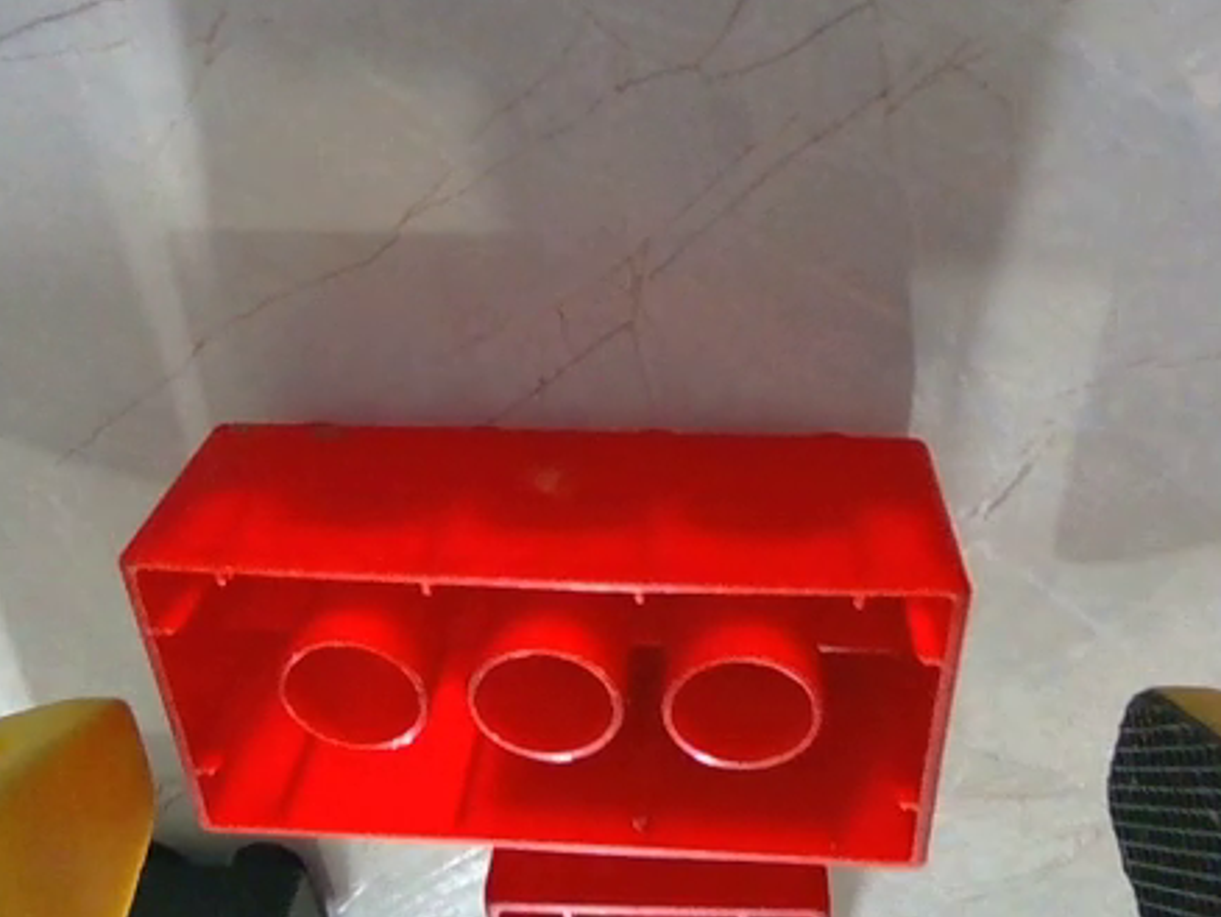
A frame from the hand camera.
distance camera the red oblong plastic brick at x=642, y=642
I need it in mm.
91

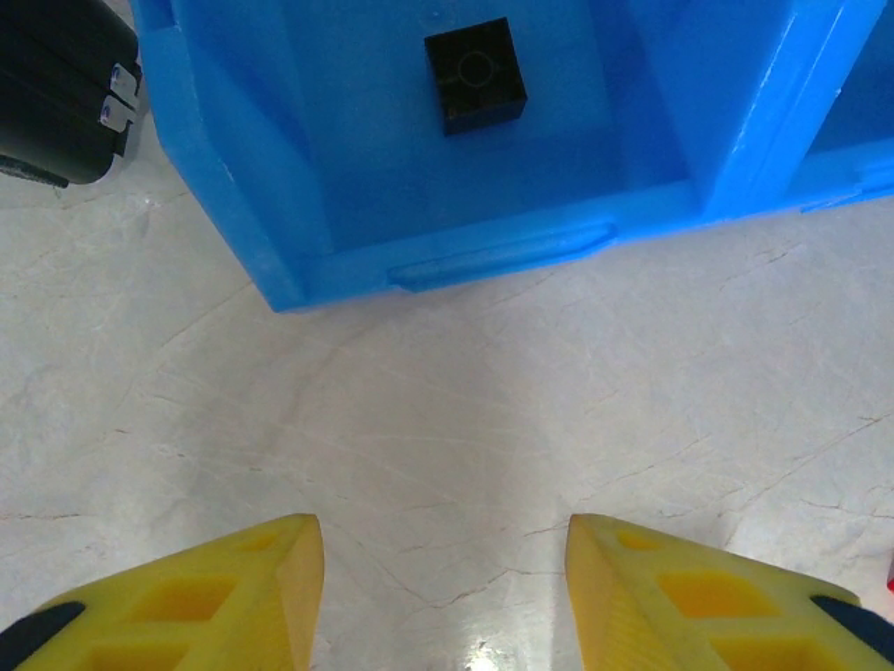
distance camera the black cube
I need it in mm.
205

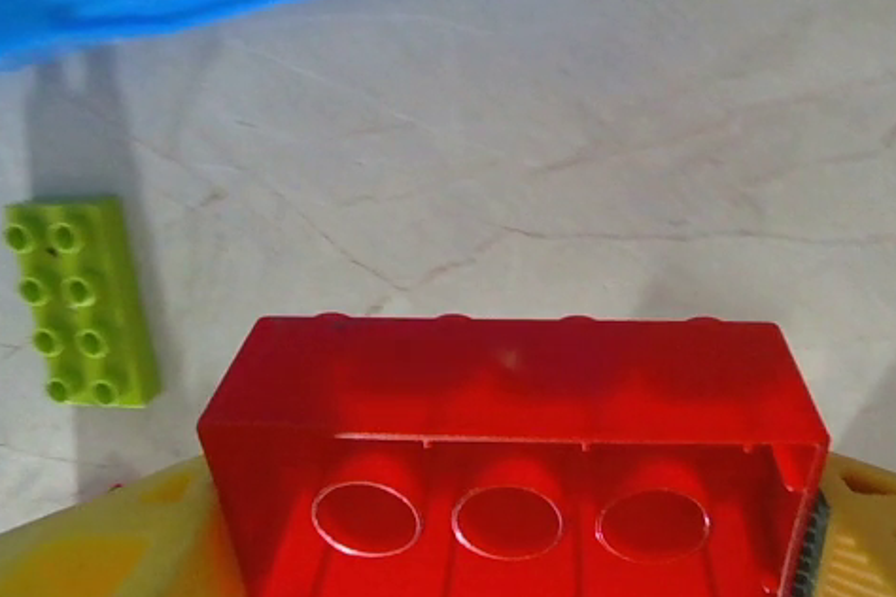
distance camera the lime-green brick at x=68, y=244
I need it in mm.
207

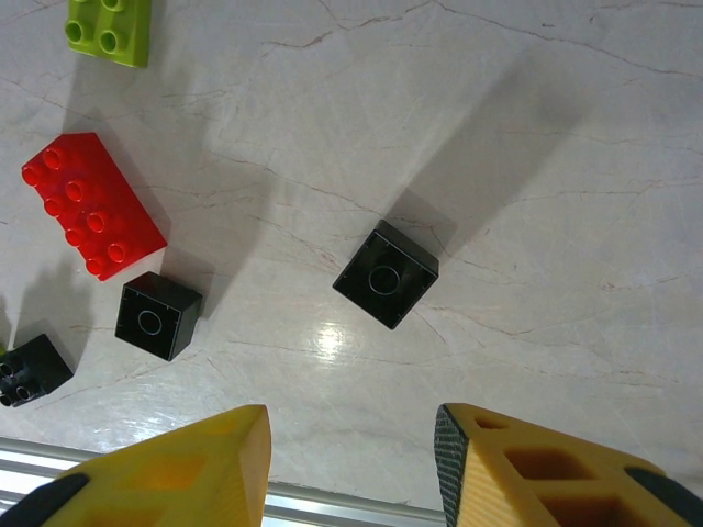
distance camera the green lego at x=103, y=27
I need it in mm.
177

